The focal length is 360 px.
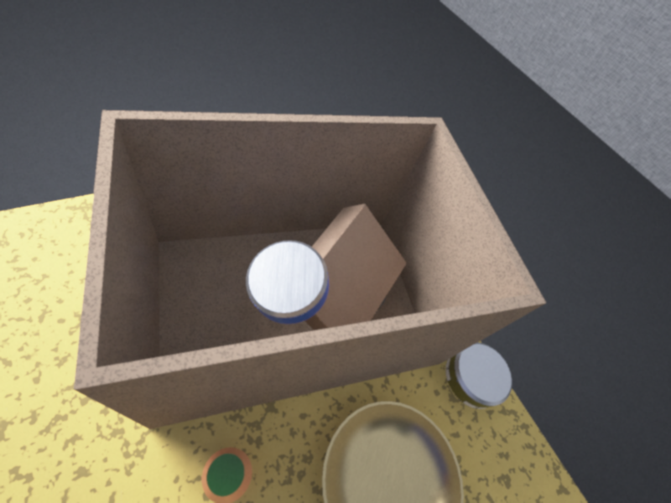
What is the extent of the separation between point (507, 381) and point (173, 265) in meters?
0.490

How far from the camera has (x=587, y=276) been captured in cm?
187.2

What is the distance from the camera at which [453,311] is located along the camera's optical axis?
310 mm

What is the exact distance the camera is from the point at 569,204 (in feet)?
7.087

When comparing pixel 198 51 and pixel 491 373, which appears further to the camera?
pixel 198 51

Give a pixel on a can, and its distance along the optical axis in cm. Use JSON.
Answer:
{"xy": [479, 376], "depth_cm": 48.4}

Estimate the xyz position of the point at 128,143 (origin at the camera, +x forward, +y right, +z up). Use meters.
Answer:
(0.369, -0.213, 0.111)

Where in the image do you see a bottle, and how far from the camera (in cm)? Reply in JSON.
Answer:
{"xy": [226, 475], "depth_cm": 29.2}

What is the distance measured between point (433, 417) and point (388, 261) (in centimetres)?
21.5

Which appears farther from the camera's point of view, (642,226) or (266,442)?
(642,226)

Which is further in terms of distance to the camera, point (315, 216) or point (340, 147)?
point (315, 216)

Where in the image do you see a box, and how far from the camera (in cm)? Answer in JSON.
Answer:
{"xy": [356, 268], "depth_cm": 45.1}

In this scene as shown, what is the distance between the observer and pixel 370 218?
0.469m

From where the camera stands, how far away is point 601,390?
5.027ft

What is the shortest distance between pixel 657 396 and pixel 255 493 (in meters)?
1.952

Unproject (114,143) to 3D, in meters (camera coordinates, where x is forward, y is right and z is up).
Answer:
(0.330, -0.204, 0.099)

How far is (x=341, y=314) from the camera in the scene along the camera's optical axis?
43.5cm

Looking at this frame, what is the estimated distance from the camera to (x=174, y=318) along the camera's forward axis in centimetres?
46.9

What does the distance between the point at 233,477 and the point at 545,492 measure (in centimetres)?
40.8

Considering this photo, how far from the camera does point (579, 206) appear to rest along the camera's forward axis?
2167 mm
